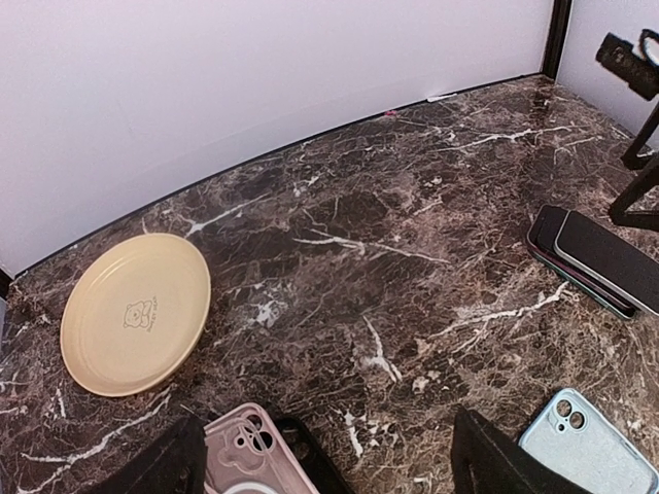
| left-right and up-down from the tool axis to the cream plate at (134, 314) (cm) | 21 to the left, 12 down |
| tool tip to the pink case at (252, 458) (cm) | 19 |
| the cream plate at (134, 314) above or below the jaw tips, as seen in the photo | above |
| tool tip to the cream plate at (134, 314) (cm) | 34 |
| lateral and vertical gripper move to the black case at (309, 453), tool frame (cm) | 1 to the left, 17 down |
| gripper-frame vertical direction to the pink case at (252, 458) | down |
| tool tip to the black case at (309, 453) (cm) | 19 |
